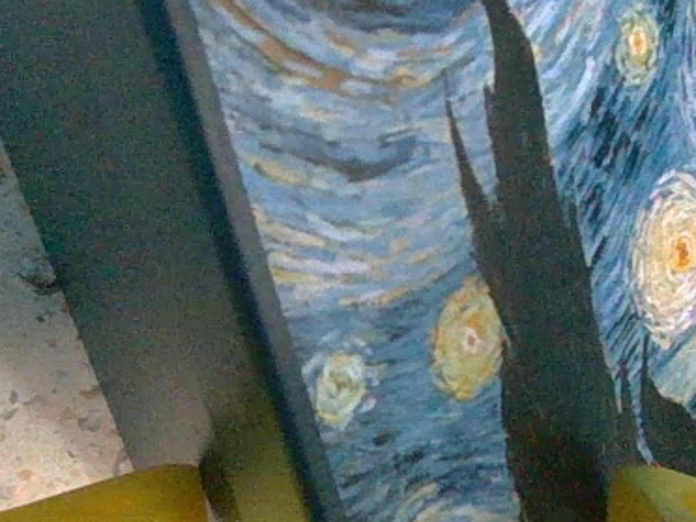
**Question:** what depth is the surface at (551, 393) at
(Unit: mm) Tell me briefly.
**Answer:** The surface at (551, 393) appears at a camera distance of 80 millimeters.

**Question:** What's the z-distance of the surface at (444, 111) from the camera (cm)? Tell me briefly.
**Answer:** The camera is separated from the surface at (444, 111) by 6.5 centimeters.

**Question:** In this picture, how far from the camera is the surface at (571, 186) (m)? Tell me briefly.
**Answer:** The range from the camera to the surface at (571, 186) is 0.078 meters.

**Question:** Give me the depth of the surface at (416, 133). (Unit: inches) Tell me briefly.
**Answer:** In camera coordinates, the surface at (416, 133) has a depth of 2.5 inches.

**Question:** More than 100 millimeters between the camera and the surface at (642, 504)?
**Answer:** No.

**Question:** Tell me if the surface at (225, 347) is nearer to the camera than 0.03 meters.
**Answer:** No.

